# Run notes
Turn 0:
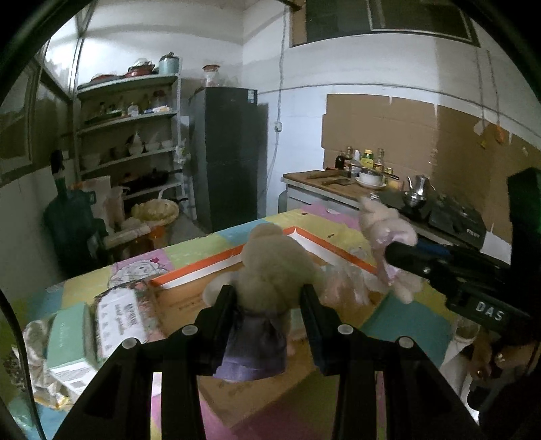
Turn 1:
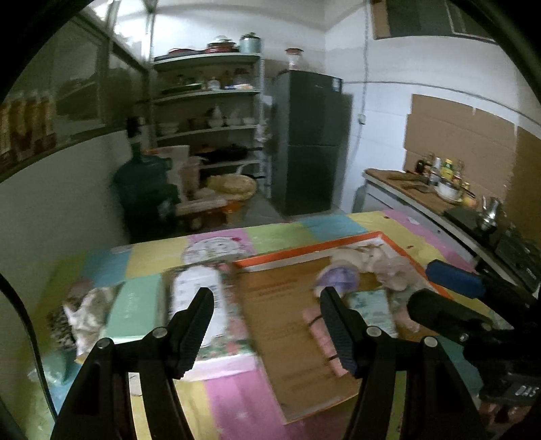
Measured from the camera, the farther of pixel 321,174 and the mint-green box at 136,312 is pixel 321,174.
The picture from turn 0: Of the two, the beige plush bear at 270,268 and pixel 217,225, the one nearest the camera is the beige plush bear at 270,268.
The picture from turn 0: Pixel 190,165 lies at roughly 80.8 inches from the camera.
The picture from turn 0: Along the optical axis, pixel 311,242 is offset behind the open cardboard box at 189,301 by 5.0 inches.
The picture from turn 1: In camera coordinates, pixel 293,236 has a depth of 16.6 inches.
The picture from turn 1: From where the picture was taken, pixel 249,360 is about 6.8 inches away.
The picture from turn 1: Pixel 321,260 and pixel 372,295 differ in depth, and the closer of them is pixel 372,295.
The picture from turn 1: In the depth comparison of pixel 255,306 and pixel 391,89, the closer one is pixel 255,306.
